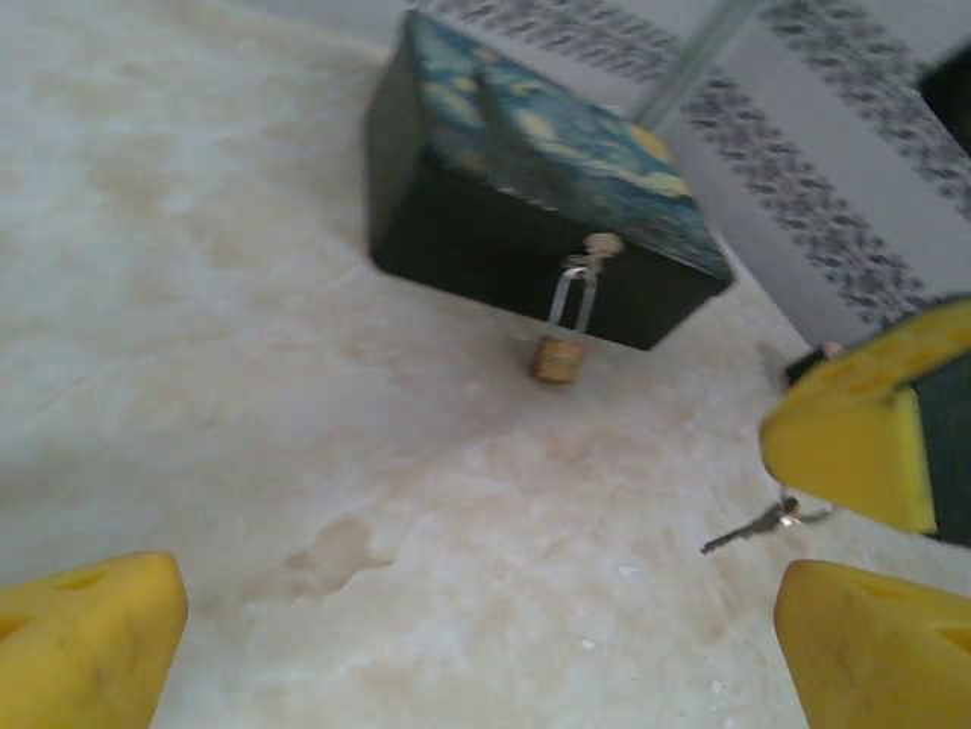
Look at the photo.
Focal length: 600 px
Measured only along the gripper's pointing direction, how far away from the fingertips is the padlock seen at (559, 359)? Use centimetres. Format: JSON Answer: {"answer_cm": 26.8}
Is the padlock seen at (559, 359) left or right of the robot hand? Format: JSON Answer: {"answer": "right"}
